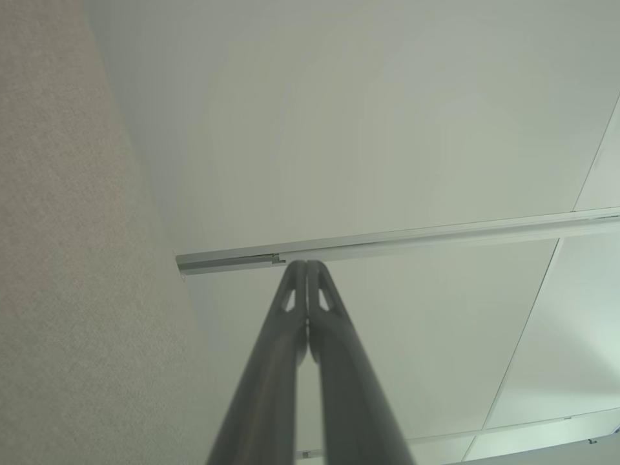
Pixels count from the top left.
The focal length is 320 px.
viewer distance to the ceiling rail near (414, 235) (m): 0.783
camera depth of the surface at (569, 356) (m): 1.076
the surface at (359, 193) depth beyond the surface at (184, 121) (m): 0.126
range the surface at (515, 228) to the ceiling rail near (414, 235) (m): 0.255
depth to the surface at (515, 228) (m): 0.780
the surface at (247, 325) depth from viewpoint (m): 0.883
